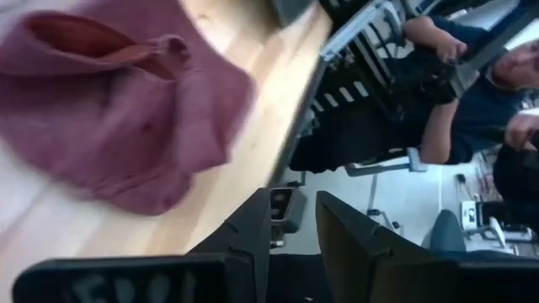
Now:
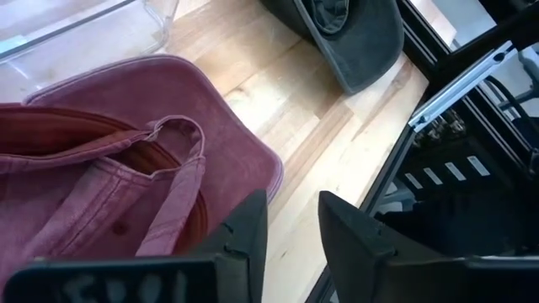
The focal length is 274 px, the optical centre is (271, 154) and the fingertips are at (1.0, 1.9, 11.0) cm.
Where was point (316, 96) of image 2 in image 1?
[259, 27]
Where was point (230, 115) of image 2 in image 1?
[204, 38]
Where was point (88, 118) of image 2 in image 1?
[104, 30]
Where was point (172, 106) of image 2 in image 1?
[161, 25]
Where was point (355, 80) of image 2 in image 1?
[287, 14]
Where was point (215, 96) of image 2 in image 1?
[191, 20]
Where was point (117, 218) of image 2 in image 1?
[150, 115]
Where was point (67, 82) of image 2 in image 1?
out of view
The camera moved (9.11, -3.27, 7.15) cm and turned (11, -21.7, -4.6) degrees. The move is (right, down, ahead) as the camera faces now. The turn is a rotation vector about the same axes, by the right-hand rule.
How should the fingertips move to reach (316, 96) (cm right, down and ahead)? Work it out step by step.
In image 1: (259, 27)
Lens distortion: small
Corrected for the turn = (259, 27) rotated by (-11, 21.7, 4.6) degrees = (372, 85)
Parallax in x = 372 - 316 = 56 px
Pixels from centre = 372 - 271 = 101 px
Depth = (focal length * move right - pixels from centre * move ahead) / parallax = (274 * 9.11 - 101 * 7.15) / 56 = (2496.14 - 722.15) / 56 = 1773.99 / 56 = 31.7 cm
Right of the camera = (x - centre x) * depth / focal length = (316 - 271) * 31.7 / 274 = 5.2 cm
Down from the camera = (y - centre y) * depth / focal length = (96 - 154) * 31.7 / 274 = -6.7 cm
From the fingertips = (right, down, depth) - fingertips = (5.2, -6.7, 31.7) - (1.0, 1.9, 11.0) = (4.2, -8.6, 20.7) cm
Between the fingers? no
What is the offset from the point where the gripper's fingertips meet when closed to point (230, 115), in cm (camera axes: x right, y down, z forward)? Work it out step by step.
In image 1: (204, 38)
Lens distortion: small
Corrected for the turn = (204, 38) rotated by (-11, 21.7, 4.6) degrees = (317, 97)
Parallax in x = 317 - 230 = 87 px
Pixels from centre = 317 - 271 = 46 px
Depth = (focal length * move right - pixels from centre * move ahead) / parallax = (274 * 9.11 - 46 * 7.15) / 87 = (2496.14 - 328.9) / 87 = 2167.24 / 87 = 24.9 cm
Right of the camera = (x - centre x) * depth / focal length = (230 - 271) * 24.9 / 274 = -3.7 cm
Down from the camera = (y - centre y) * depth / focal length = (115 - 154) * 24.9 / 274 = -3.5 cm
From the fingertips = (right, down, depth) - fingertips = (-3.7, -3.5, 24.9) - (1.0, 1.9, 11.0) = (-4.7, -5.4, 13.9) cm
Between the fingers? no
